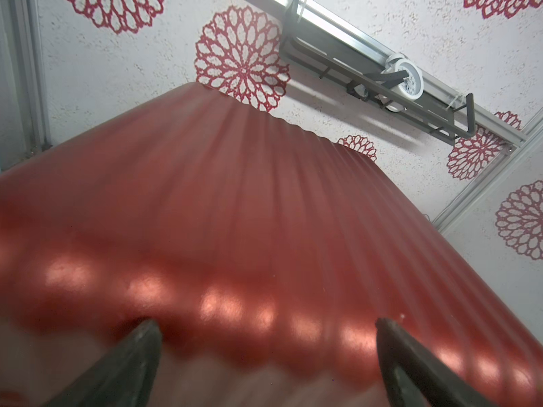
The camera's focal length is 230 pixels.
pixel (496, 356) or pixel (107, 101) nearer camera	Pixel (496, 356)
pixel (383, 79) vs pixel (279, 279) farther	Pixel (383, 79)
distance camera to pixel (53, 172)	128 mm
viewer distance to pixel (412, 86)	444 mm
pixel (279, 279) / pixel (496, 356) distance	156 mm
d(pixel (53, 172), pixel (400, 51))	629 mm
